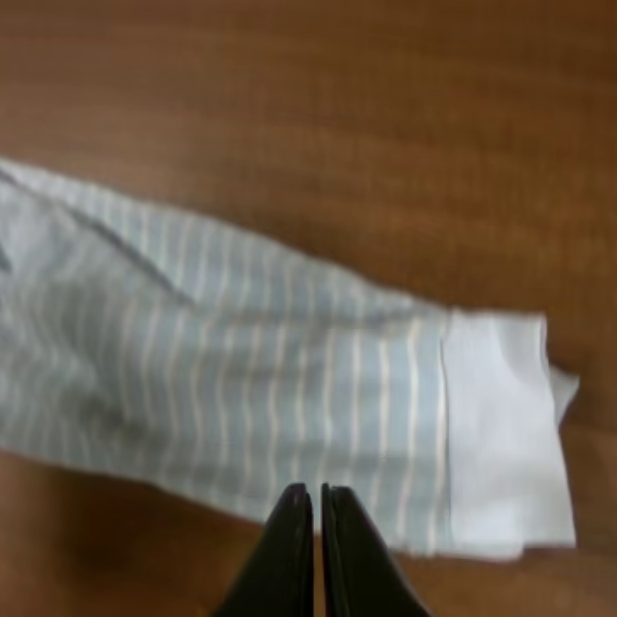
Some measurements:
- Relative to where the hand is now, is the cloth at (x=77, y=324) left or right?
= left
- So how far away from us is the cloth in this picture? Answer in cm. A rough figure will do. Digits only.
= 23
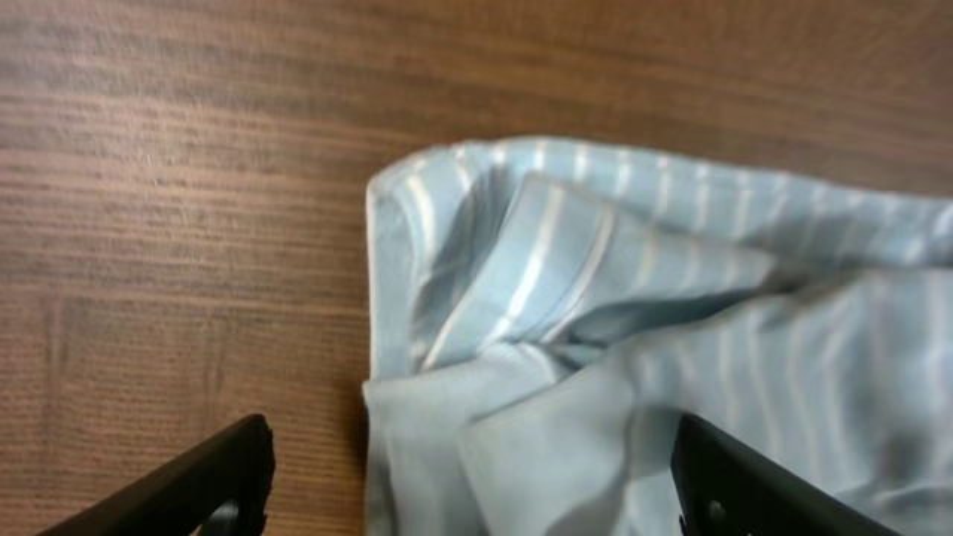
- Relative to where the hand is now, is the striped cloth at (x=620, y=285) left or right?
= right
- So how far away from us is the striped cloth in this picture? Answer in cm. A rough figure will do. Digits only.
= 11
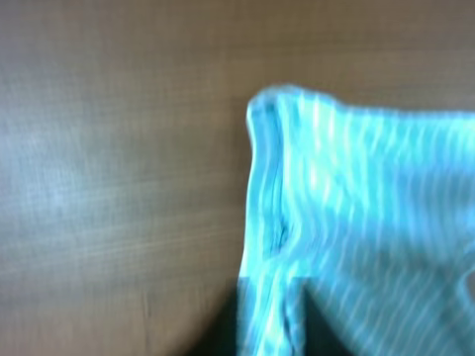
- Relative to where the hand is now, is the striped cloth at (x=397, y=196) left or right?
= right
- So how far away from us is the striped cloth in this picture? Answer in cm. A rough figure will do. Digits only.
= 22
